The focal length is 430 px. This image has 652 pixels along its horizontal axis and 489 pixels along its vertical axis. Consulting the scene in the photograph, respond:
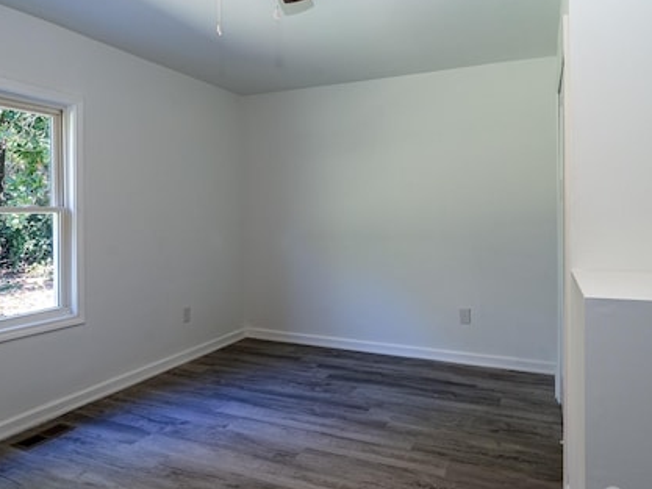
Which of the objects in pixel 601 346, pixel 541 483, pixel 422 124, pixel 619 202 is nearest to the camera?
pixel 601 346

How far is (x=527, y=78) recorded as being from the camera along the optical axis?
3.36 meters

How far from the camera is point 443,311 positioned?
379cm

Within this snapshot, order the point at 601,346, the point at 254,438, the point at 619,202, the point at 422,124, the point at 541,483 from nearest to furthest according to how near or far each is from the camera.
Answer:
1. the point at 601,346
2. the point at 619,202
3. the point at 541,483
4. the point at 254,438
5. the point at 422,124

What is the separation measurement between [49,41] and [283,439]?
113 inches

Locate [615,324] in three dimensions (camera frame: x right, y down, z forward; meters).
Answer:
(0.81, 0.22, 1.21)

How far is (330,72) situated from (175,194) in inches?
67.6

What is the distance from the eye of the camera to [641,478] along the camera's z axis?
1240mm

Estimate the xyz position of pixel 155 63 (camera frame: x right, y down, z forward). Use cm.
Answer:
(-138, -148, 342)

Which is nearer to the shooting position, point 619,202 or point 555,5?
point 619,202

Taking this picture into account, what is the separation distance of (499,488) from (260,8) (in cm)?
283

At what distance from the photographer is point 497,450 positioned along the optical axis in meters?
2.42

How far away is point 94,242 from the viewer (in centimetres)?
308

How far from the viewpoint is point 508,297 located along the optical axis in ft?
11.7

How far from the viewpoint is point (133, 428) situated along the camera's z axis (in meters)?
2.70

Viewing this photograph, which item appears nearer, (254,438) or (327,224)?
(254,438)

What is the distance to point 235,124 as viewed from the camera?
442 centimetres

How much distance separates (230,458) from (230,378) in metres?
1.11

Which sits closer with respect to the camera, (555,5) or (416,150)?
(555,5)

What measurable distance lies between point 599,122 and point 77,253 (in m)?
3.10

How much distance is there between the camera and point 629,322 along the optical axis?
3.95 feet

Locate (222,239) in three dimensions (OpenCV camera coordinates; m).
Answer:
(-1.03, -0.06, 4.33)

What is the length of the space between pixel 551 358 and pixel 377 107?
2576 millimetres
